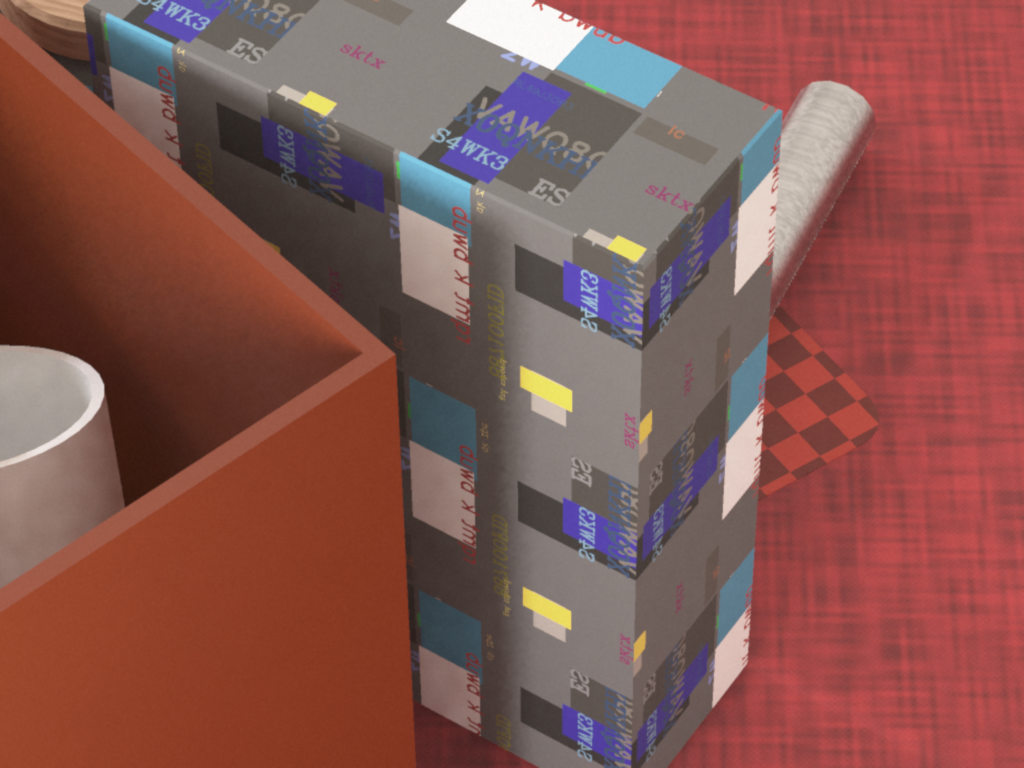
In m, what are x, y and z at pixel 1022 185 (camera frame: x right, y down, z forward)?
(0.161, -0.063, 1.171)

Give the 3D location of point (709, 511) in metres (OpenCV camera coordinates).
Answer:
(0.051, 0.033, 0.962)

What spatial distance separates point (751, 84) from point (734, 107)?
1.057 ft

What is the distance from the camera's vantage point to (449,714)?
1033mm

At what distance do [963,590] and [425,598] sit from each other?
0.545ft

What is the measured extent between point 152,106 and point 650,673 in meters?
0.200

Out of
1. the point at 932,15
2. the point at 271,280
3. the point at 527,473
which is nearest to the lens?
the point at 271,280

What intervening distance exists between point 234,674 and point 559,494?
0.108 meters

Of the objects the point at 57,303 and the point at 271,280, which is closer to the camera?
the point at 271,280

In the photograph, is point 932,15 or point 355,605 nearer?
point 355,605

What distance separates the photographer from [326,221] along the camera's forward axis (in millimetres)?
909

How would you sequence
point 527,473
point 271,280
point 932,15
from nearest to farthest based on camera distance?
point 271,280 < point 527,473 < point 932,15

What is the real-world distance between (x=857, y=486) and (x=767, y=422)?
3.5cm

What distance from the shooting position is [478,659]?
100.5 centimetres

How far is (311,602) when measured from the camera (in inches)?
34.22

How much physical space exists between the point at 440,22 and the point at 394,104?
3.0 centimetres

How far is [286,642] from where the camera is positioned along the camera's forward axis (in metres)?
0.872

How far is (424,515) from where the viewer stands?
0.972 metres

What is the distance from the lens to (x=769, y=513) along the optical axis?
3.557ft

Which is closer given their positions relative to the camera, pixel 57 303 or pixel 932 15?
pixel 57 303

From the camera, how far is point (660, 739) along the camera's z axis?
100.8 cm

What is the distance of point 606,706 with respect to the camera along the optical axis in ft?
3.224

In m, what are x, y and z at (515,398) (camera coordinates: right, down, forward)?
(0.001, 0.004, 0.912)
